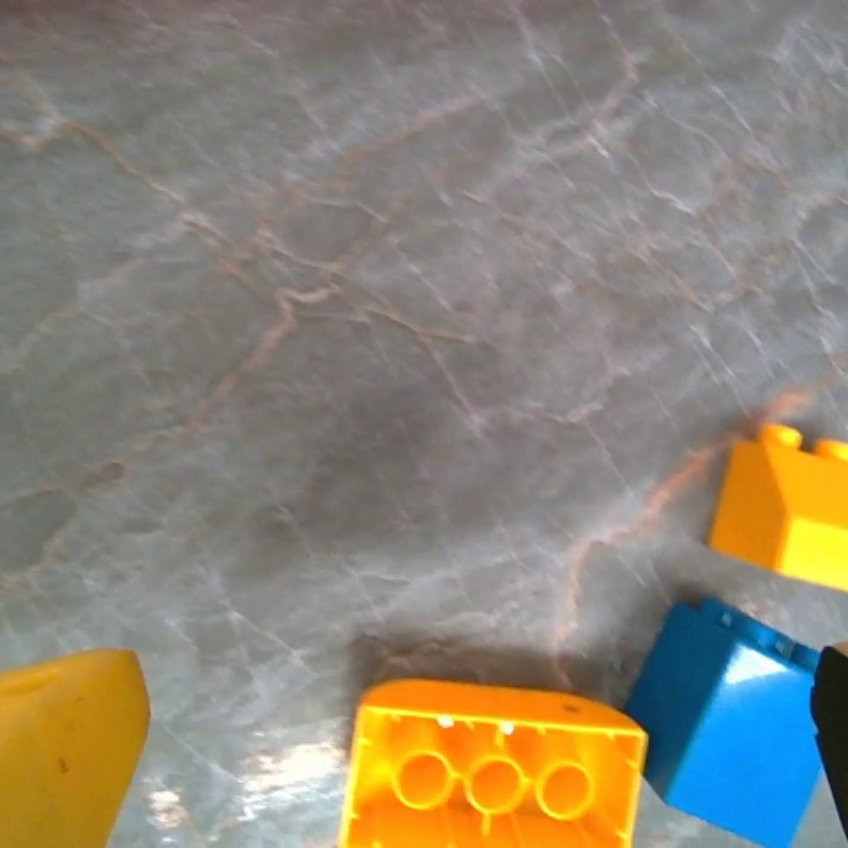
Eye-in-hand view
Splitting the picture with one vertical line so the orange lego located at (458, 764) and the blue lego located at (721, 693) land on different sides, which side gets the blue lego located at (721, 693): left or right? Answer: Right
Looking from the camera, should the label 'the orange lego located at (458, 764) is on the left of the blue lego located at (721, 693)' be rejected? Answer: No
